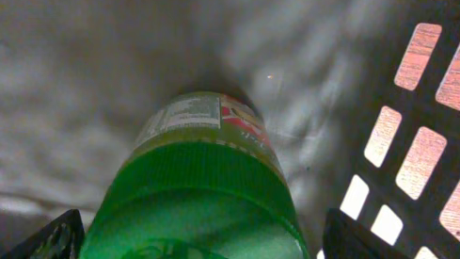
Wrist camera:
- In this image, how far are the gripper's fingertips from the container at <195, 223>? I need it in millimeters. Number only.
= 20
